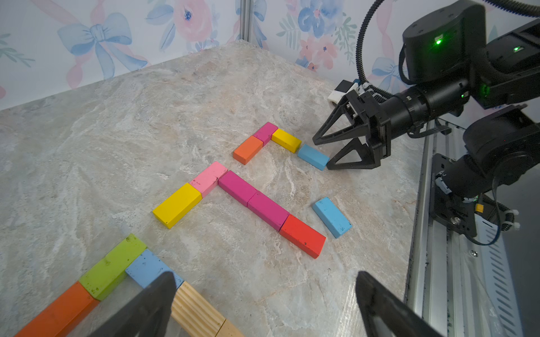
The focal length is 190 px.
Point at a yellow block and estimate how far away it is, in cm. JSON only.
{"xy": [175, 207], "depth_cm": 26.4}
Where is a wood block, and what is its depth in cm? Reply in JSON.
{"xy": [100, 280], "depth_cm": 20.2}
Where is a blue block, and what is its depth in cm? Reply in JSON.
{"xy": [325, 208], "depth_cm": 29.8}
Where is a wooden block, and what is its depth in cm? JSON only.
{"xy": [66, 311], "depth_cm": 18.3}
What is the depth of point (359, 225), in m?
0.306
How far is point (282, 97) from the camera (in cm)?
51.5
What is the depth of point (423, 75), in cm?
24.5
